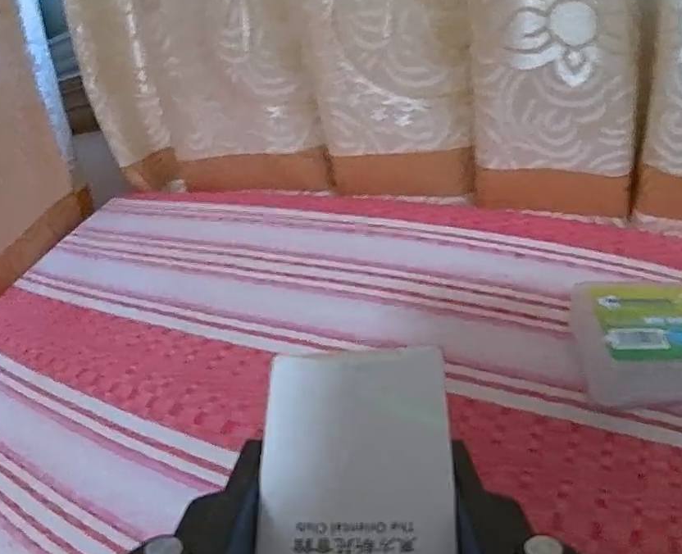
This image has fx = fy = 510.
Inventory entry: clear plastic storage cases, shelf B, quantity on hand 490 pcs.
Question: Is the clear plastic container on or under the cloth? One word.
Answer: On

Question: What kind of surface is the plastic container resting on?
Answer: A striped cloth-covered surface

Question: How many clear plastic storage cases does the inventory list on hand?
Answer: The inventory lists 490 pcs on hand.

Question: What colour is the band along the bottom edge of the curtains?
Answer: The band along the bottom of the curtains is orange.

Question: how far away is the spot at (235,519) from the pink-and-white striped woven cloth at (39,424)
I need it in centimetres. Leave out the unit.
Answer: 17.1

Question: What's the spatial distance between the spot at (356,530) and the spot at (467,43) in centimetres? Leave out the unit.
Answer: 24.6

